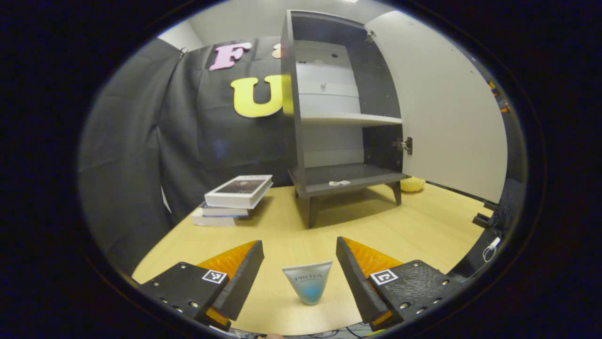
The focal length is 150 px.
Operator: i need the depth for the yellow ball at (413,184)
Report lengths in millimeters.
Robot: 512 mm
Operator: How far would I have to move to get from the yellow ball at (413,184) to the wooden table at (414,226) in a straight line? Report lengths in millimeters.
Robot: 272 mm
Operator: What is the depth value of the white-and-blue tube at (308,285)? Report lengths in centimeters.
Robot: 11.6 cm
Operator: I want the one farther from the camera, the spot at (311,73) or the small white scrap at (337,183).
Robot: the spot at (311,73)
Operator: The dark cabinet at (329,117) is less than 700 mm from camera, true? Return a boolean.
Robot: true
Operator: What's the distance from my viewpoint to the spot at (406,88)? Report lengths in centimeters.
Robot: 29.1 cm
